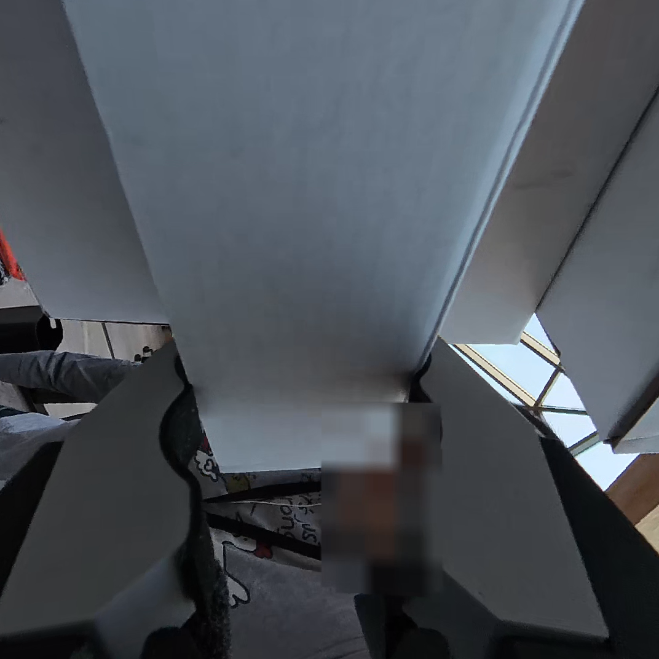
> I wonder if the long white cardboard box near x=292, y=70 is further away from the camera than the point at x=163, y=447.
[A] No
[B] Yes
A
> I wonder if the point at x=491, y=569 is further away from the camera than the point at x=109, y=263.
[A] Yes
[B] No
B
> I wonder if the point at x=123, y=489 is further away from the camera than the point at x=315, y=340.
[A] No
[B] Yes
A
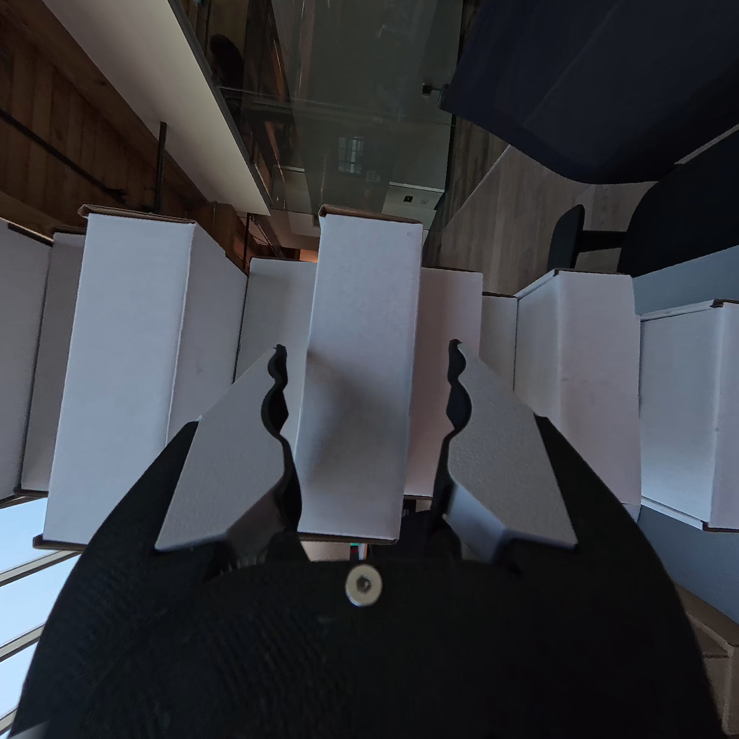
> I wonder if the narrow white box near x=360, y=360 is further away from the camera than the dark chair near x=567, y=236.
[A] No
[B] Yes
A
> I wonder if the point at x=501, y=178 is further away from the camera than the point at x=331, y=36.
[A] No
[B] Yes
B
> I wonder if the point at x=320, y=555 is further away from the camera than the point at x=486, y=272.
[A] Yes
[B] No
B
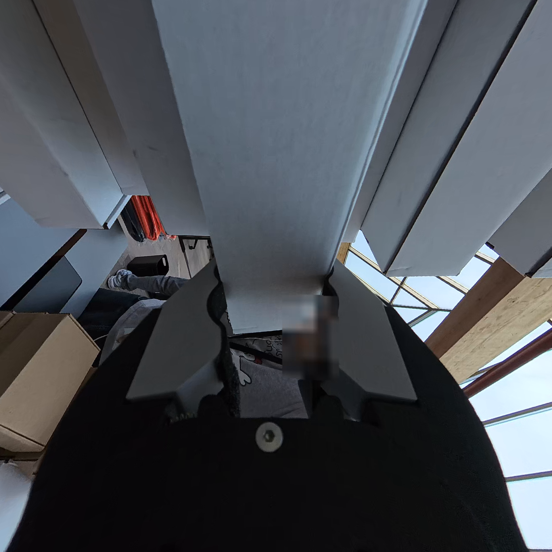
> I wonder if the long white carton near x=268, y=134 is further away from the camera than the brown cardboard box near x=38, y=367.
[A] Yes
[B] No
B
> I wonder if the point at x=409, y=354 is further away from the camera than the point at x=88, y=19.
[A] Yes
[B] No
B
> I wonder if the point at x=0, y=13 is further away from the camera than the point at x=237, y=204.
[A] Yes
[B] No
A
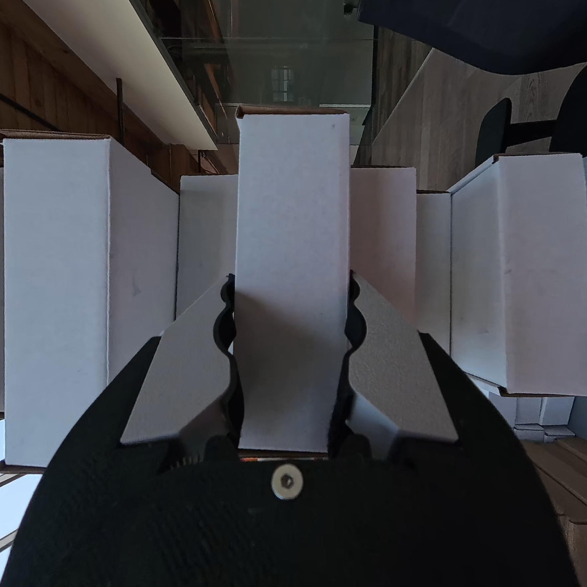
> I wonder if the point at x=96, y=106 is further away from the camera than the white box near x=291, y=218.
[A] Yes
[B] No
A
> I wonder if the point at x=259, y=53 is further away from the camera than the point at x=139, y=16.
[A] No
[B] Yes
B
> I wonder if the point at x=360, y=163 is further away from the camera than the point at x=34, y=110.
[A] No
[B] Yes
B
